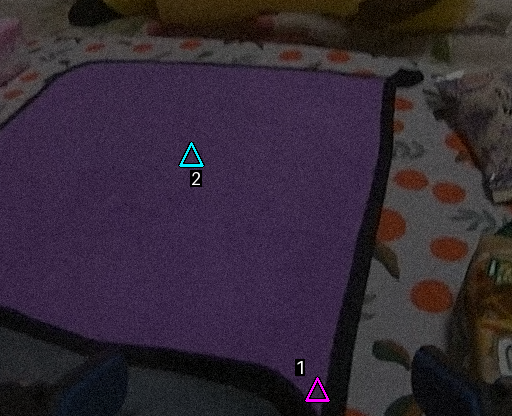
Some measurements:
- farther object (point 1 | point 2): point 2
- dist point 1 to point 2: 18.2 cm
